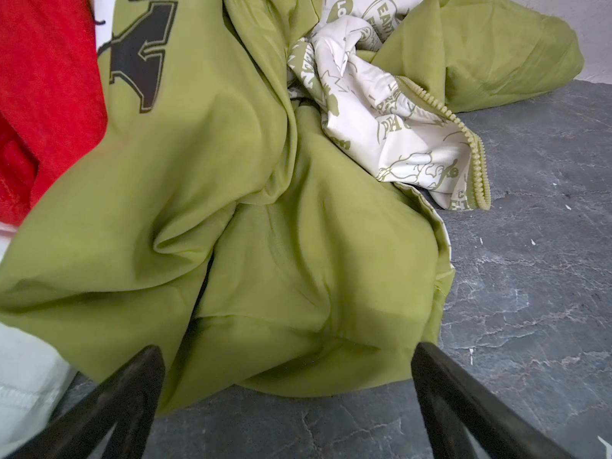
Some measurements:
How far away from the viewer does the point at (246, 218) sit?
15.7 cm
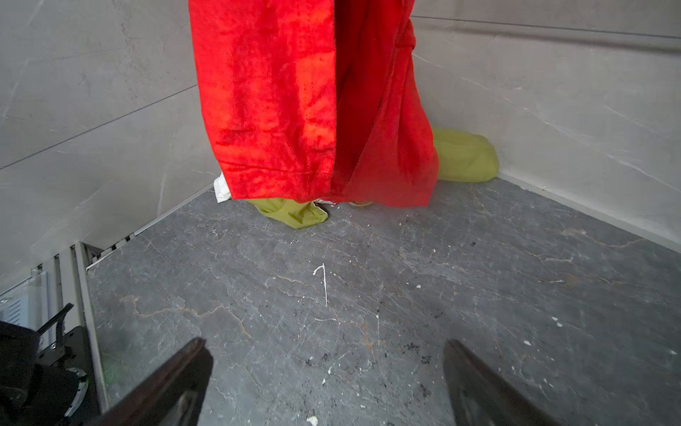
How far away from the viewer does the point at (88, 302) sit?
42.7 cm
